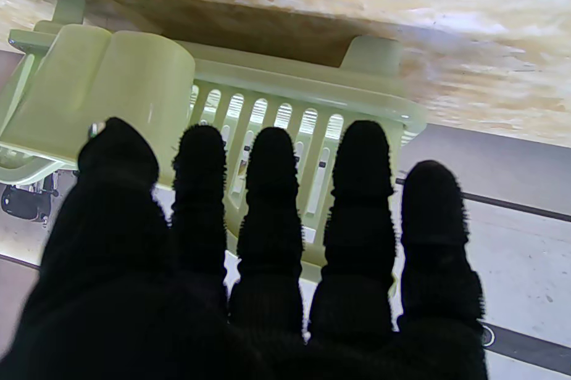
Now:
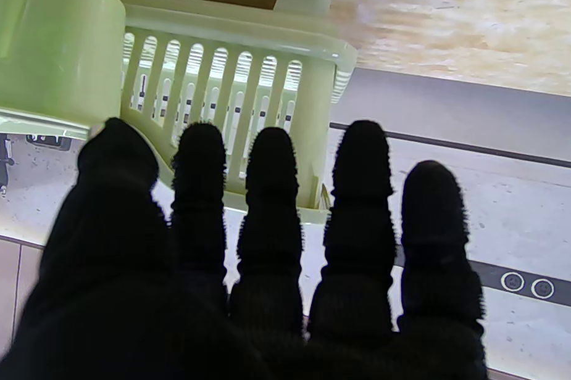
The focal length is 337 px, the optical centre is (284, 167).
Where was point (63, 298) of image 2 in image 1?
on the gripper
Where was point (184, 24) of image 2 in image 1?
[250, 79]
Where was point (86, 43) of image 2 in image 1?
[157, 97]
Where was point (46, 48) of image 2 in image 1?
[118, 101]
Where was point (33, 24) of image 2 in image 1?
[107, 76]
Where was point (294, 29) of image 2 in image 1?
[362, 88]
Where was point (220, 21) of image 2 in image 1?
[287, 78]
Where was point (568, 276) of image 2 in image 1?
out of view
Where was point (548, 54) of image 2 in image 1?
out of view
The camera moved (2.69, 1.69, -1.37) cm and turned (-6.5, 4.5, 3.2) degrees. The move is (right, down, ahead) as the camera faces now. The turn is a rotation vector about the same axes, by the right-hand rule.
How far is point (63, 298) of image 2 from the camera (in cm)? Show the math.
Same point in image 1: it moves with the camera, so can't triangulate
Depth by eye ~ 5.7 cm
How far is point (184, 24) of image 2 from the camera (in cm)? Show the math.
Same point in image 1: (250, 79)
Lens distortion: small
Without the rotation = (250, 79) rotated by (6.5, -4.5, -3.2) degrees = (215, 38)
Parallax in x = 215 - 184 = 31 px
Pixels from centre = 215 - 284 = -69 px
Depth = (focal length * move right - pixels from centre * move ahead) / parallax = (337 * 2.69 - (-69) * (-1.37)) / 31 = (906.53 - 94.53) / 31 = 812 / 31 = 26.2 cm
